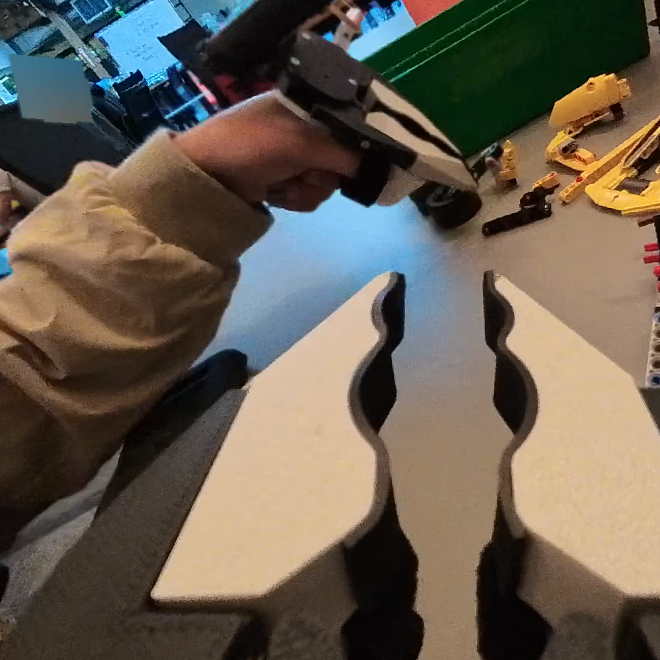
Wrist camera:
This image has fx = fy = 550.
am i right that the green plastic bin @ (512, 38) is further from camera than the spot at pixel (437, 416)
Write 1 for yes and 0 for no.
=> 1
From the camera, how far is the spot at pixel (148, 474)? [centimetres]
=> 8.7 cm
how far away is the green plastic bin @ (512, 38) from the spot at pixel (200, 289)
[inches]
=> 13.9 in
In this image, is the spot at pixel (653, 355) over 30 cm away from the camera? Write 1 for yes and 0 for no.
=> 0
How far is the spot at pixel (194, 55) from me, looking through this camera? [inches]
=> 130.1 in
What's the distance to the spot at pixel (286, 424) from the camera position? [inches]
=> 3.6 in
